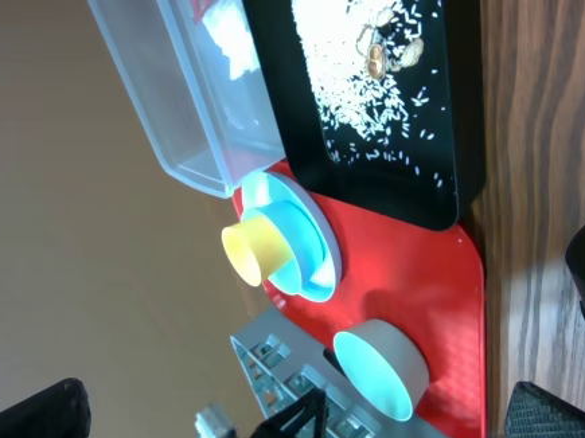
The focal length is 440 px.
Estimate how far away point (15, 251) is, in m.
0.66
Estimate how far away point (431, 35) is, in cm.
27.2
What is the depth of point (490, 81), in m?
0.26
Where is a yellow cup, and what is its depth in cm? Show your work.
Location: (257, 249)
Edges: (237, 223), (273, 272)
Span in the image = √((273 - 237)² + (272 - 223)²) = 61 px
Actual span ≈ 6.8 cm
Distance from the camera = focal length × actual span / span in the image = 440 × 6.8 / 61 = 49.0 cm
